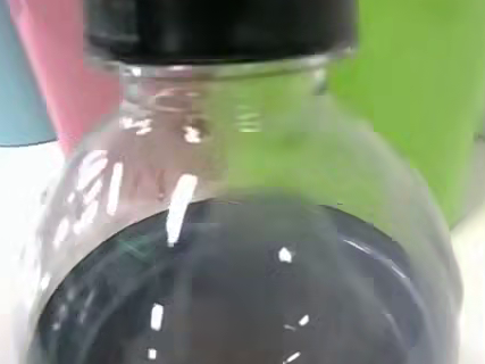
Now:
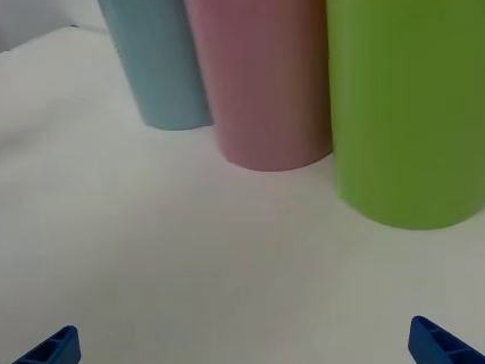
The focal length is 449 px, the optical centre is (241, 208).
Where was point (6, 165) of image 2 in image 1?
out of view
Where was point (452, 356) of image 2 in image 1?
on the gripper
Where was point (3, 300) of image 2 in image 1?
out of view
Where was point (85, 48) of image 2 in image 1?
out of view
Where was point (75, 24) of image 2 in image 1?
out of view
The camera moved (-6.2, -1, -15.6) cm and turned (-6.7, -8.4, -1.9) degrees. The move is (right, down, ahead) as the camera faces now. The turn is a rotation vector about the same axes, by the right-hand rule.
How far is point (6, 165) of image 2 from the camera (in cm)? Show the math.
Match in image 1: out of view, so can't triangulate
Estimated depth ≈ 57.9 cm
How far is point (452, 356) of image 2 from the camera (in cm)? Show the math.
Match in image 1: it moves with the camera, so can't triangulate
Estimated depth ≈ 12.1 cm
